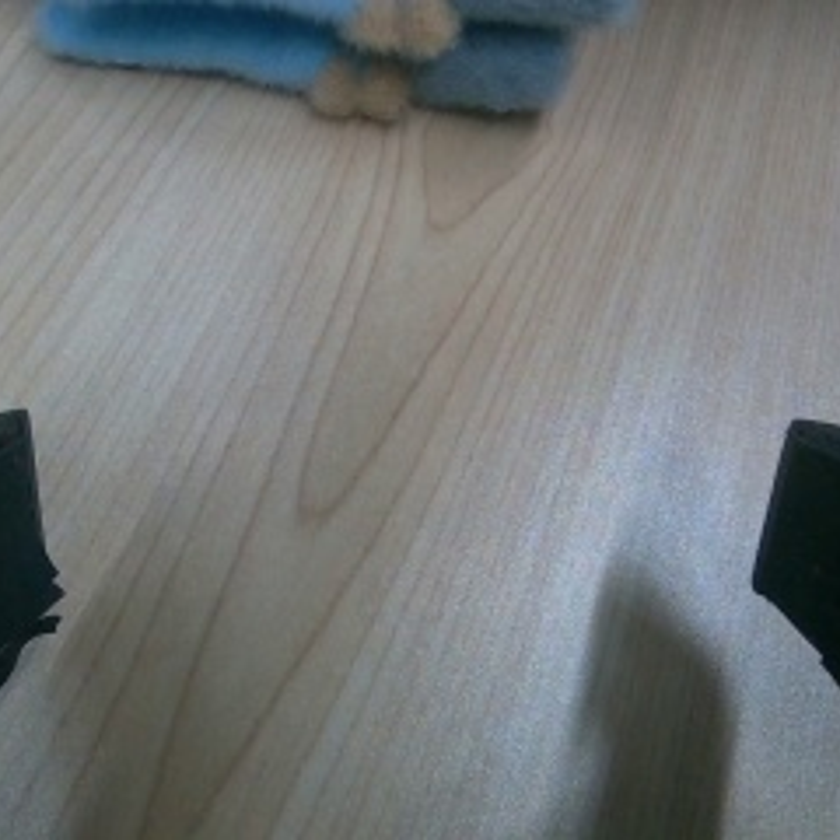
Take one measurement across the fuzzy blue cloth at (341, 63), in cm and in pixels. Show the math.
Real size: about 10.1 cm
Edges: (45, 41), (565, 80)
Size in pixels = sqrt((565 - 45)^2 + (80 - 41)^2) = 521 px
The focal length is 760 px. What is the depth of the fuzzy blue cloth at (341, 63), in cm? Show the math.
Distance from the camera = focal length * real size / size in pixels = 760 * 10.1 / 521 = 14.7 cm
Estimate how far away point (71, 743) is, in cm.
9.6
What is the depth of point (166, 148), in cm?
14.4
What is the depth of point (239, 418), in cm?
11.8
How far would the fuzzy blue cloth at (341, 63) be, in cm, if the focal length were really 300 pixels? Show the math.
Distance from the camera = focal length * real size / size in pixels = 300 * 10.1 / 521 = 5.8 cm
